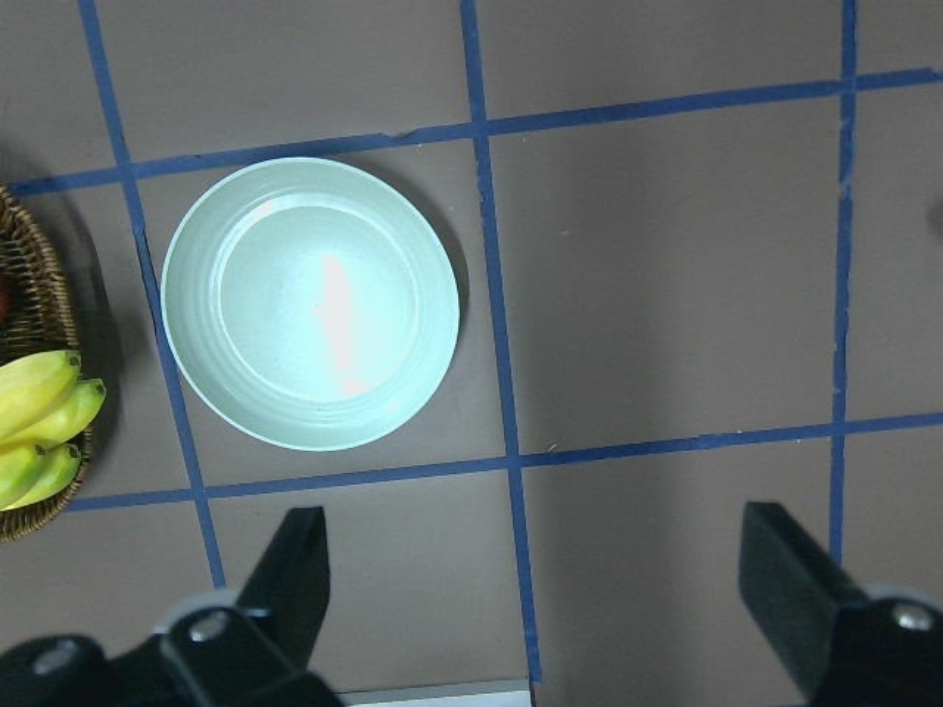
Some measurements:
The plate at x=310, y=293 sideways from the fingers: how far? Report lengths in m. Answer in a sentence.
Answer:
The side offset from the fingertips to the plate works out to 0.138 m left.
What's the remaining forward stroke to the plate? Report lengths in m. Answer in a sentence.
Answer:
In the pointing direction, the distance still to close between the jaws and the plate is 0.320 m.
